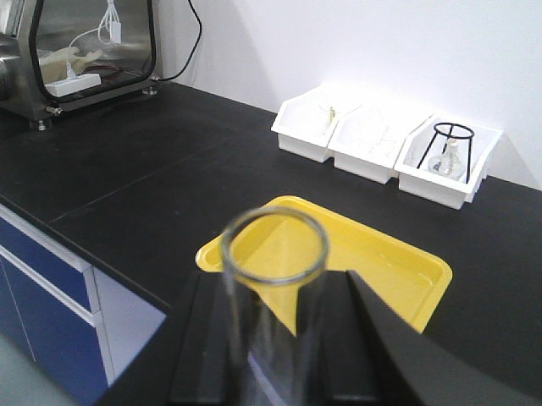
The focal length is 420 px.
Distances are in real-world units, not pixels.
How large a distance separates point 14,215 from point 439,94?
3.210 feet

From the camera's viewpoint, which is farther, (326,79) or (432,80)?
(326,79)

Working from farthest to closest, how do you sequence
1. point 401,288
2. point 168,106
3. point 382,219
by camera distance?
point 168,106 > point 382,219 > point 401,288

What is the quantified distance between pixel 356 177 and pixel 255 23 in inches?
22.75

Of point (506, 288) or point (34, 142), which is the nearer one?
point (506, 288)

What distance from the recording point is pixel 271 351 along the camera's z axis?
97 millimetres

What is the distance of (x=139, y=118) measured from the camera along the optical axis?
3.974ft

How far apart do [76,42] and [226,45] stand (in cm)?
42.9

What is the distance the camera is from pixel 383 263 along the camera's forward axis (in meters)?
0.711

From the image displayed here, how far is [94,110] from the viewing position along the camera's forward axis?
1246 mm

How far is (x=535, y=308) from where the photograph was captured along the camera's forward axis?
64.3 cm

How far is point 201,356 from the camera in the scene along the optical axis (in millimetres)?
85

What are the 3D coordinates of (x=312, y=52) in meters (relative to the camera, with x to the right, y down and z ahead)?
(0.117, -0.382, 1.160)

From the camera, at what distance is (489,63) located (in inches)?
36.50

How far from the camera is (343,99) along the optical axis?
1148 millimetres

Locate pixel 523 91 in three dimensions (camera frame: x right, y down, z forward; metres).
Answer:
(0.546, -0.213, 0.912)

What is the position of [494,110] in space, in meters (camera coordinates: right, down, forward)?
(0.509, -0.181, 0.959)

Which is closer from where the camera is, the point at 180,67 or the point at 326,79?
the point at 326,79

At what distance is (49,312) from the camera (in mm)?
1004

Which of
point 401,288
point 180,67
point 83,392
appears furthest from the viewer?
point 180,67

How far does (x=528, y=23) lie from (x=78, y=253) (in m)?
0.975

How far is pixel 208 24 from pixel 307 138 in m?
0.589

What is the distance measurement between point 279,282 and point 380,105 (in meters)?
1.074
